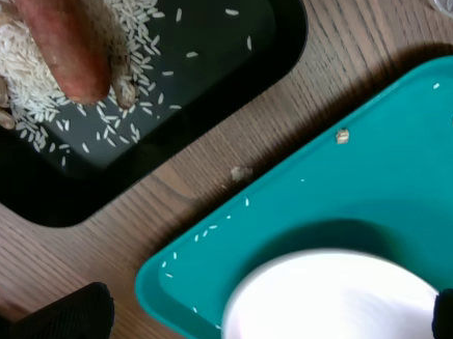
1. Is the fingertip distance to the teal tray at pixel (380, 195) shorter than 380 millimeters? Return a boolean.
True
2. To get my fingers lined up with the black tray at pixel (52, 193), which way and how far do I move sideways, in millimeters?
left: 136
3. How far away along the pointing direction is the black tray at pixel (52, 193) from the gripper fingertips, in millimeters? Number only.
111
